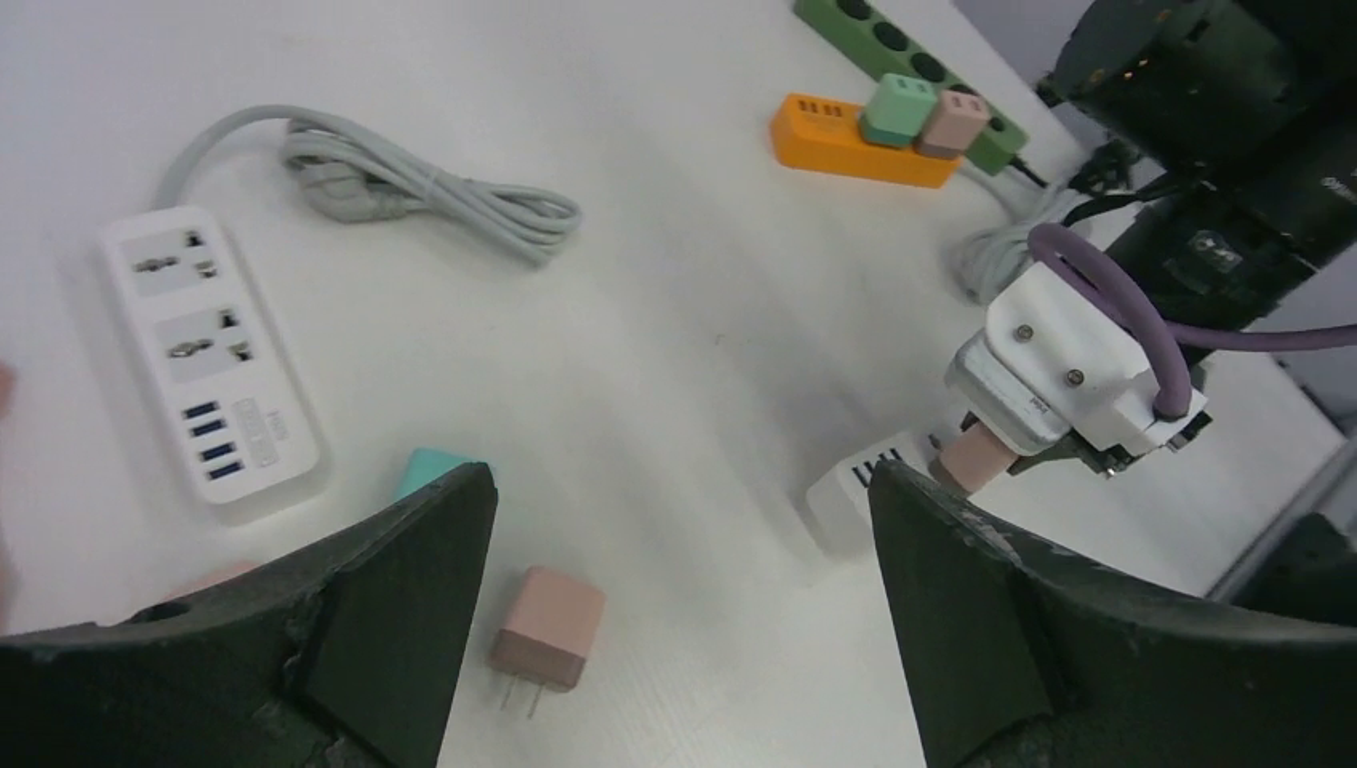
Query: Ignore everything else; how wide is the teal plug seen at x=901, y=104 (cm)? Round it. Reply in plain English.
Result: The width across the teal plug seen at x=901, y=104 works out to 4 cm.
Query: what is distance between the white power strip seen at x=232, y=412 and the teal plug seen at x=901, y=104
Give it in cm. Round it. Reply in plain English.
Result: A straight line from the white power strip seen at x=232, y=412 to the teal plug seen at x=901, y=104 would be 47 cm long.
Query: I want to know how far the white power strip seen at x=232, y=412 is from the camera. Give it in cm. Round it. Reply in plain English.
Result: The white power strip seen at x=232, y=412 lies at roughly 30 cm from the camera.
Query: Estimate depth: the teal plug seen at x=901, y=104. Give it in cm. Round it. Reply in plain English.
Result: The teal plug seen at x=901, y=104 lies at roughly 51 cm from the camera.
